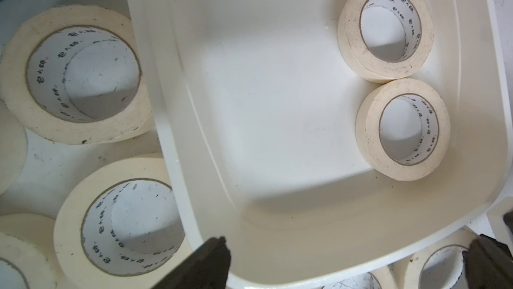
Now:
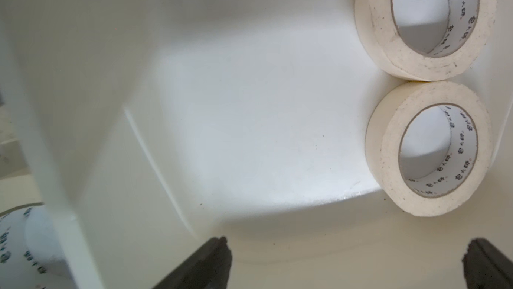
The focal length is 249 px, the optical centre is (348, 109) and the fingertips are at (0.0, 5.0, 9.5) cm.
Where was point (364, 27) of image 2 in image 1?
[344, 48]
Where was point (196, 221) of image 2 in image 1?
[235, 198]
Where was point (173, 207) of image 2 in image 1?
[220, 183]
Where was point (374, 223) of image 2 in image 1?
[370, 195]
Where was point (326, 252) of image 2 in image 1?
[333, 220]
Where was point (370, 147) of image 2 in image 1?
[359, 132]
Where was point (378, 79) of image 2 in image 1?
[359, 84]
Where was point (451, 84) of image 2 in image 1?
[410, 80]
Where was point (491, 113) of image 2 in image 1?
[444, 99]
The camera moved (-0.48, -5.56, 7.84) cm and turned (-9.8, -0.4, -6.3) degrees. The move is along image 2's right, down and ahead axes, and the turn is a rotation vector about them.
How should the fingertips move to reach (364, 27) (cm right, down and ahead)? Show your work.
Same point in image 1: (344, 48)
Lens distortion: small
With the camera's turn undone = (344, 48) rotated by (9.8, 0.4, 6.3) degrees = (355, 1)
Parallax in y = 1 - 27 = -26 px
Pixels from centre = 1 - 109 = -108 px
Depth = (focal length * move down - pixels from centre * move ahead) / parallax = (249 * (-5.56) - (-108) * 7.84) / (-26) = (-1384.44 - (-846.72)) / (-26) = -537.72 / (-26) = 20.7 cm
Right of the camera: about 1.3 cm
Down from the camera: about -6.4 cm
Offset = (right, down, depth) - fingertips = (1.3, -6.4, 20.7) - (0.0, 5.0, 9.5) = (1.3, -11.4, 11.2) cm
Would the fingertips close on that exact spot? no
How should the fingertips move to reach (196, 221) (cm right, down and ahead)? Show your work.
Same point in image 1: (235, 198)
Lens distortion: small
With the camera's turn undone = (235, 198) rotated by (9.8, 0.4, 6.3) degrees = (235, 140)
Parallax in y = 140 - 221 = -81 px
Pixels from centre = 140 - 109 = 31 px
Depth = (focal length * move down - pixels from centre * move ahead) / parallax = (249 * (-5.56) - 31 * 7.84) / (-81) = (-1384.44 - 243.04) / (-81) = -1627.48 / (-81) = 20.1 cm
Right of the camera: about -12.3 cm
Down from the camera: about 8.4 cm
Offset = (right, down, depth) - fingertips = (-12.3, 8.4, 20.1) - (0.0, 5.0, 9.5) = (-12.3, 3.4, 10.6) cm
Would the fingertips close on that exact spot? no
